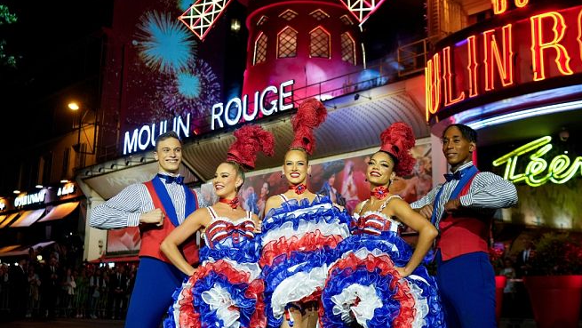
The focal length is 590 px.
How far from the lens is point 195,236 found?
12.5ft

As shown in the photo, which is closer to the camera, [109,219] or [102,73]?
[109,219]

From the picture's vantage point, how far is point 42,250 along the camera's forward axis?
29024mm

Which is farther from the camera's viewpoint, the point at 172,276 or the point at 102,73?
the point at 102,73

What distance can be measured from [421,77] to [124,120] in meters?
16.3

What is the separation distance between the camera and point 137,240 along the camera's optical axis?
2377 centimetres

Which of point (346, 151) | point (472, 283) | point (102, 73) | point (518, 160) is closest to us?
point (472, 283)

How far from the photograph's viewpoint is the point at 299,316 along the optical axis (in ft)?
11.1

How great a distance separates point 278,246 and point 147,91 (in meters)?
25.5

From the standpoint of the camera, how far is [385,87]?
15.4 m

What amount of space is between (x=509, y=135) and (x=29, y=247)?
982 inches

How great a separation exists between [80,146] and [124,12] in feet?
21.7

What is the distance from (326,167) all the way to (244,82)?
6.90 meters

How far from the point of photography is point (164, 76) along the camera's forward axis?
92.3 feet

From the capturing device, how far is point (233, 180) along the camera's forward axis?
12.2ft

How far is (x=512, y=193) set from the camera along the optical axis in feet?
10.5

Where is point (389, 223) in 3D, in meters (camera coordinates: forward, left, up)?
(3.36, -0.57, -0.34)

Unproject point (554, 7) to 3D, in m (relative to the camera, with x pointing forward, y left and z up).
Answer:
(11.20, -5.07, 3.02)

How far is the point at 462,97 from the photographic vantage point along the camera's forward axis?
1231 cm

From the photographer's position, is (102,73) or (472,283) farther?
(102,73)

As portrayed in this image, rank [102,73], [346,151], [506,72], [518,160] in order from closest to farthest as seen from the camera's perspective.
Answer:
[506,72], [518,160], [346,151], [102,73]

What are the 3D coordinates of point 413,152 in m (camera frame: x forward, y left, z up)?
(15.05, -3.15, 0.29)

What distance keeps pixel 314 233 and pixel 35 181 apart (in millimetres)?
32934
